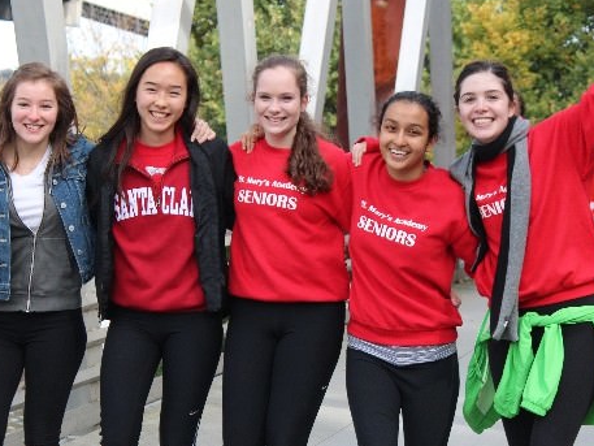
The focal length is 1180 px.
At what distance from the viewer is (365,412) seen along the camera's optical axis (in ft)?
12.6

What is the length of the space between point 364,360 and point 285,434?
0.38 metres

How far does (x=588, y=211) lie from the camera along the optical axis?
378 centimetres

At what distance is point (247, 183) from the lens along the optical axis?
4.07 metres

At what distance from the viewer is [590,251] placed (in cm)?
377

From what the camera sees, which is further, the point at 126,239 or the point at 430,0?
the point at 430,0

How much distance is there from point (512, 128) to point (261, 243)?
3.00ft

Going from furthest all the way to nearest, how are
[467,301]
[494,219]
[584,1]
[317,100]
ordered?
[584,1] > [467,301] > [317,100] > [494,219]

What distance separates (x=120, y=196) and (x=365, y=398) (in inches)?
41.6

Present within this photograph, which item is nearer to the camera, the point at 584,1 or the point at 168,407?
the point at 168,407

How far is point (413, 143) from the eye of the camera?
388 cm

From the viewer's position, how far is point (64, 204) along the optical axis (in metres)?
3.90

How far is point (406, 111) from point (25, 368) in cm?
154

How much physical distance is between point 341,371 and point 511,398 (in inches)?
166

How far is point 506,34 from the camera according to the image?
19517 millimetres

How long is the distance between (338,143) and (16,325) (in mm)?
1360

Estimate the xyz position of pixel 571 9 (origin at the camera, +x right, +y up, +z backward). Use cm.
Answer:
(449, 349, -1957)

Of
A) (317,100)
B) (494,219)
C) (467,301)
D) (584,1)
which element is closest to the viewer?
(494,219)

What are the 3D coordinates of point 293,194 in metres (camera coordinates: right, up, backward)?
(-0.01, 0.10, -4.00)

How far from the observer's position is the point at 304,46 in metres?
9.28

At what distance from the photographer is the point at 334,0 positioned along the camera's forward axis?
9.45 meters

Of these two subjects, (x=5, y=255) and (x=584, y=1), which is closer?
(x=5, y=255)

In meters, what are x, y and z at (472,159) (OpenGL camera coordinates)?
(0.57, 0.21, -3.90)
